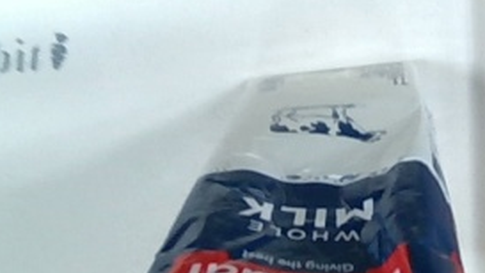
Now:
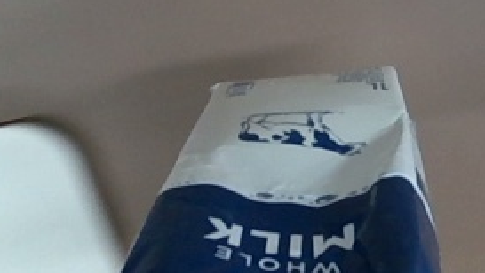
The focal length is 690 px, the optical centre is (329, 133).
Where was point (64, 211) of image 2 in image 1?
[445, 71]
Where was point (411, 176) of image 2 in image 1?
moved
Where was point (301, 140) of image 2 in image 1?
moved
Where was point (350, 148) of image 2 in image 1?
moved
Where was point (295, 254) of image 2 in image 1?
moved
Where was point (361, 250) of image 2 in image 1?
moved
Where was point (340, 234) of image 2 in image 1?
moved
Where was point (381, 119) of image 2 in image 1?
moved
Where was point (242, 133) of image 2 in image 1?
moved
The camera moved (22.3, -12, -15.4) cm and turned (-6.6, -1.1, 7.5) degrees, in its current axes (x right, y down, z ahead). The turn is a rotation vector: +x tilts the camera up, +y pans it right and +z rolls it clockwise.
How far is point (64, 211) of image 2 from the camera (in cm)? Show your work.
In image 1: (445, 71)
Lens distortion: small
With the camera's turn undone = (445, 71) rotated by (6.6, 1.1, -7.5) degrees = (446, -26)
Shift in x = 446 - 64 = 382 px
Pixels from centre = 446 - 329 = 117 px
Depth = (focal length × move right - pixels from centre × move ahead) / shift = (690 × 22.3 - 117 × (-15.4)) / 382 = (15387 - (-1801.8)) / 382 = 17188.8 / 382 = 45.0 cm
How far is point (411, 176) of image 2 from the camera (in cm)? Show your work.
In image 1: it moved, so can't triangulate
Depth by eye ≈ 18.6 cm
